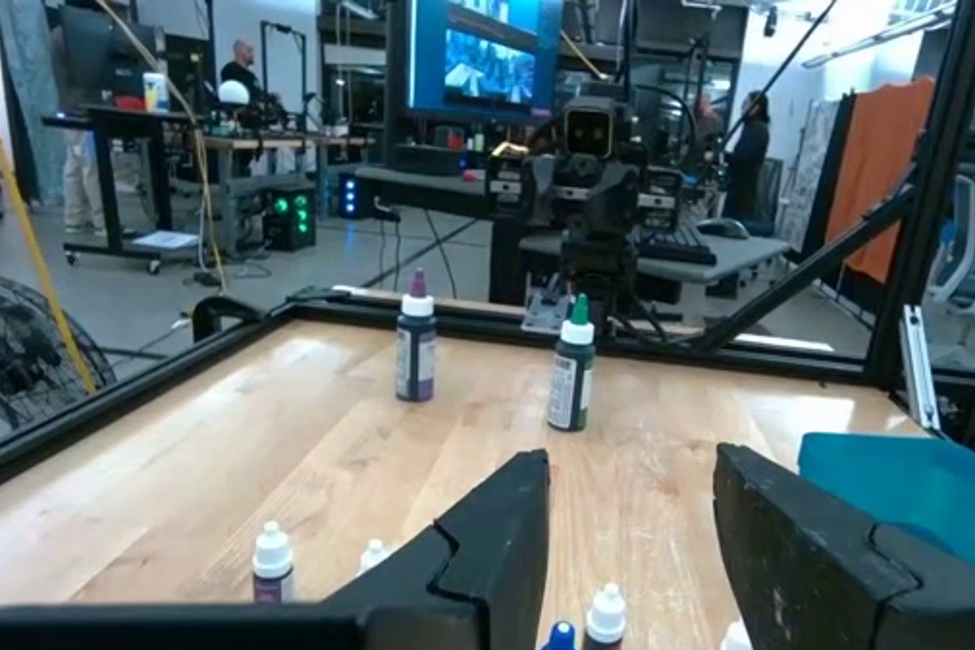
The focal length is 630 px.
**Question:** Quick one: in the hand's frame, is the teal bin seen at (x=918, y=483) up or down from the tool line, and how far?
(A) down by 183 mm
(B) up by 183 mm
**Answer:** A

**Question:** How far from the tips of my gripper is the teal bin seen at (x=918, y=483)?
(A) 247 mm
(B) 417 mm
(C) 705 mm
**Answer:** B

